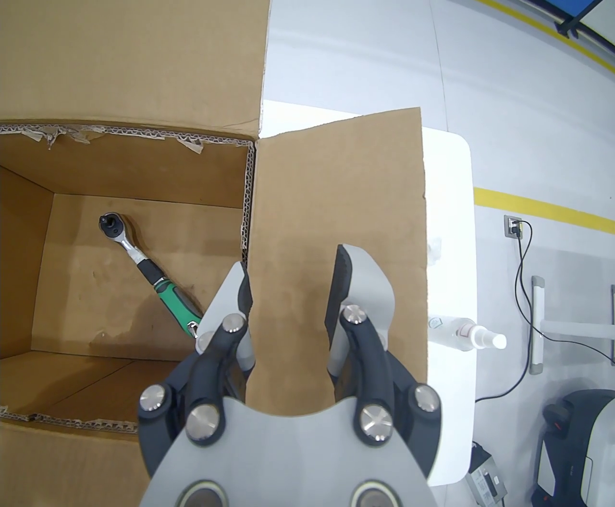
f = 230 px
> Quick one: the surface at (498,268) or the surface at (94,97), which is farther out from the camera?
the surface at (498,268)
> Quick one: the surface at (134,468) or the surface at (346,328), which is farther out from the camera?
the surface at (134,468)
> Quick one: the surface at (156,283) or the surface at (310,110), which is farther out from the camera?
the surface at (310,110)
